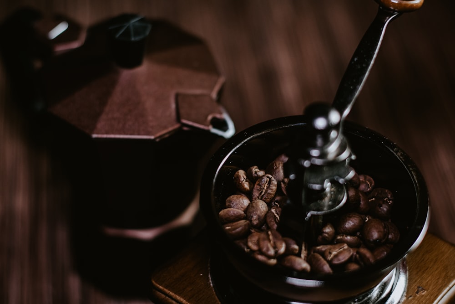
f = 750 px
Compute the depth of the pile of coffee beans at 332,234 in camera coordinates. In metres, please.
Relative to the camera, the pile of coffee beans at 332,234 sits at a depth of 0.307 metres.
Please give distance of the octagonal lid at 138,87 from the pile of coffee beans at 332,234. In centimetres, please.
The octagonal lid at 138,87 and the pile of coffee beans at 332,234 are 14.9 centimetres apart.
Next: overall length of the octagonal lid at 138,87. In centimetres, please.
The actual length of the octagonal lid at 138,87 is close to 9.6 centimetres.
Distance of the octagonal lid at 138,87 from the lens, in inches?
Along the camera's viewing axis, the octagonal lid at 138,87 is 15.9 inches out.
